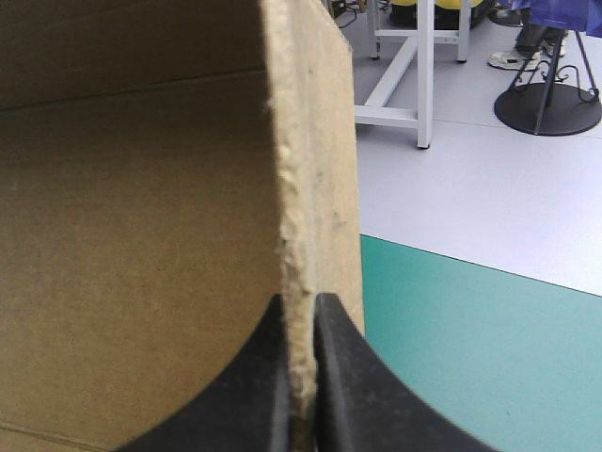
Query: Depth of the spot at pixel 591,24 from the viewer (mm)?
Result: about 2135 mm
Query: Looking at this photo, would you say the spot at pixel 402,316 is nearer to the camera than the spot at pixel 468,106? Answer yes or no.
Result: yes
Query: How much farther than the spot at pixel 212,232 is the spot at pixel 499,191 from the camera (mm)?
Result: about 1959 mm
